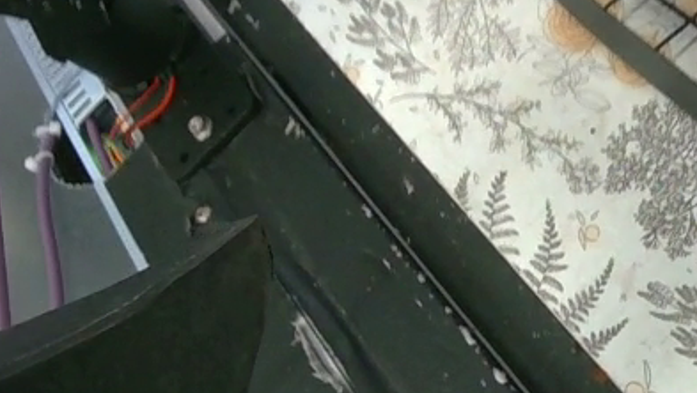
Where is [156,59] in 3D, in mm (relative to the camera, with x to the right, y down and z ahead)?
(-116, -86, 501)

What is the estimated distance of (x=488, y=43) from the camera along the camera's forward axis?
40.7 centimetres

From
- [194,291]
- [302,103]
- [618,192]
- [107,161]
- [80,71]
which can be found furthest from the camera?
[80,71]

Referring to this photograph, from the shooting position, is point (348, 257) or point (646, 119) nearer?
point (646, 119)

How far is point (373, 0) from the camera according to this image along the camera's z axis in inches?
18.05

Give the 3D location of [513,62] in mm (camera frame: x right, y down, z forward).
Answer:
(87, -71, 395)

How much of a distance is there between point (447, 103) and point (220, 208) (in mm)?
147

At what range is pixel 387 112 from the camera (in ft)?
1.401

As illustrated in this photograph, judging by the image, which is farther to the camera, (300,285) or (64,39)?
(64,39)

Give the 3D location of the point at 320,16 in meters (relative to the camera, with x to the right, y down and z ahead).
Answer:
(-0.016, -0.111, 0.476)

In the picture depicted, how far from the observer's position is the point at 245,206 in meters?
0.457

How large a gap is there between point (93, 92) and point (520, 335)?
1.147ft

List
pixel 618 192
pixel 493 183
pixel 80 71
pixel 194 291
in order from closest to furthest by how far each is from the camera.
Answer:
pixel 194 291, pixel 618 192, pixel 493 183, pixel 80 71

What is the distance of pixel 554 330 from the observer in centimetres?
35.3

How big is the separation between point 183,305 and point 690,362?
259 millimetres

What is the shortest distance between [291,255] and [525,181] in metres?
0.136

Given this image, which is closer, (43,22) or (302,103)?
(43,22)

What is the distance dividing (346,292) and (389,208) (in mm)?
52

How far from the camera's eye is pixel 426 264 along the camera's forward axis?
402 millimetres

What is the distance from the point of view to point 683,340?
1.020 feet

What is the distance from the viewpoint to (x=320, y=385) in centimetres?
39.3

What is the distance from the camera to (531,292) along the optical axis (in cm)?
36.2

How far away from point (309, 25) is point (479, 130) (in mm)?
143
